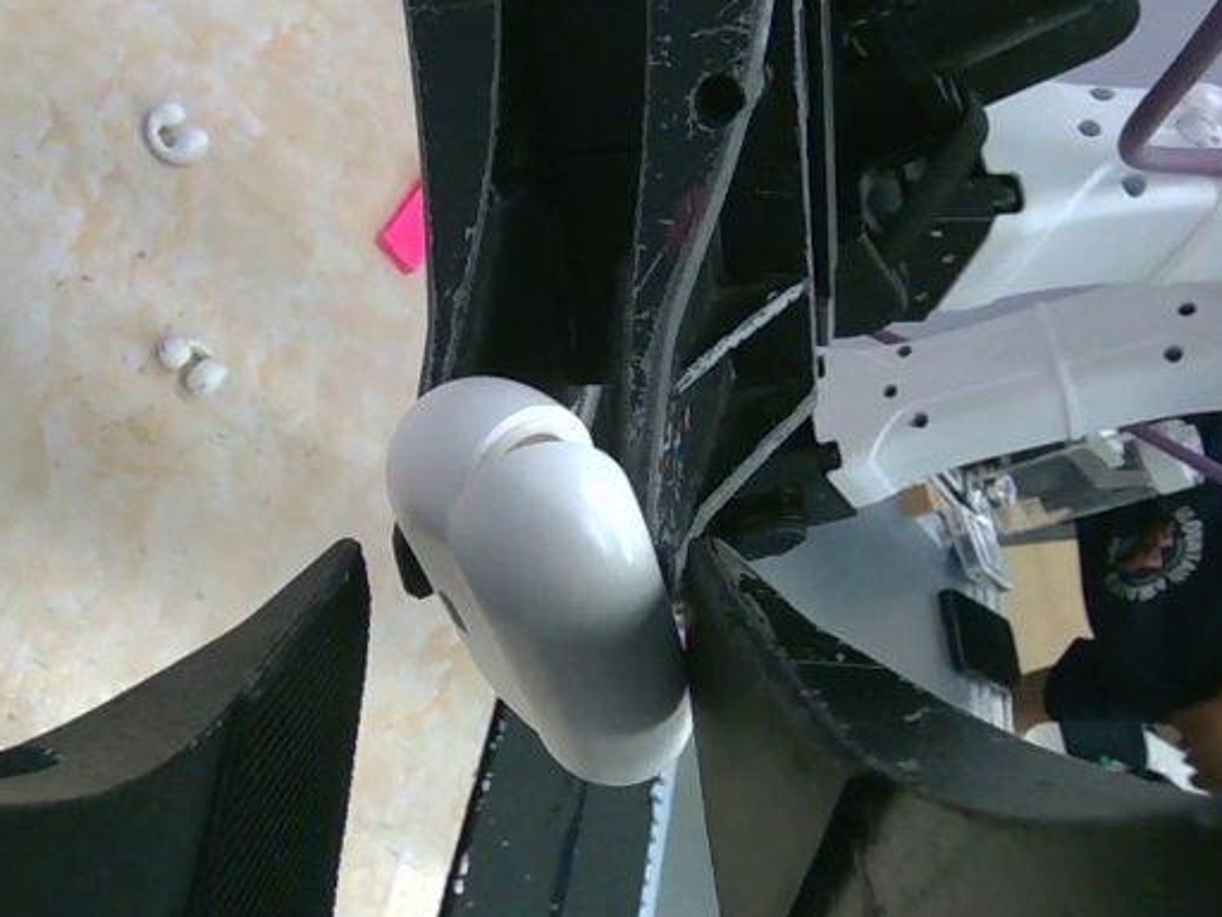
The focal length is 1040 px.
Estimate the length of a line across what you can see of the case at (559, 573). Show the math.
Actual size ≈ 2.8 cm
Edge pixels: (460, 632), (645, 524)
Apparent size = sqrt((645 - 460)^2 + (632 - 524)^2) = 214 px
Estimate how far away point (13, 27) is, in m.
0.416
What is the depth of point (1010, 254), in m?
0.317
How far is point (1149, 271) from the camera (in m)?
0.336
